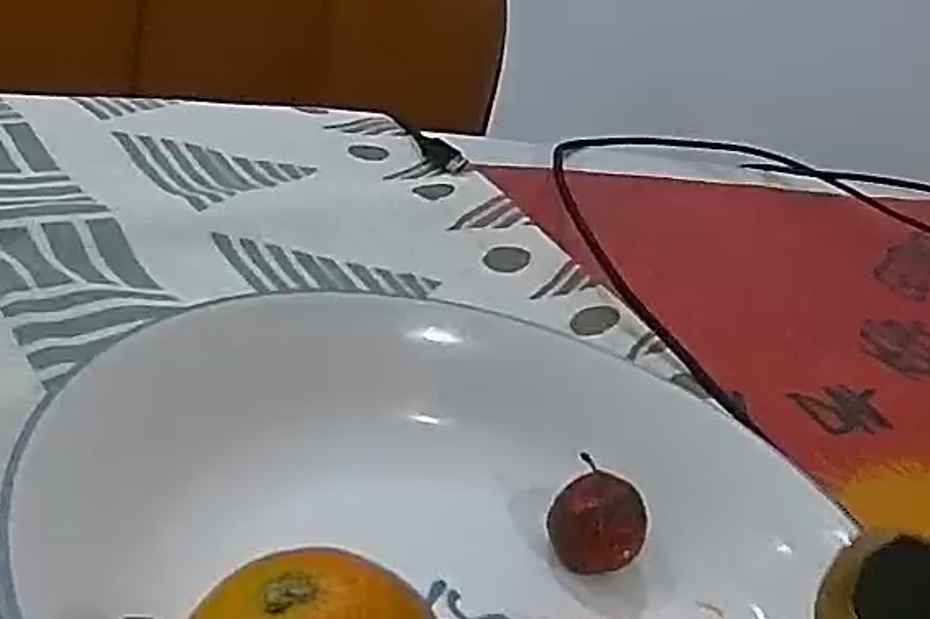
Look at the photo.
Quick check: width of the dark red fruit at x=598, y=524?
2.6 centimeters.

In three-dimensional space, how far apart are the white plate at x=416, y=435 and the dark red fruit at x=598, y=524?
5.2 centimeters.

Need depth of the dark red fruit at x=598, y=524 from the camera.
29.2 centimeters.

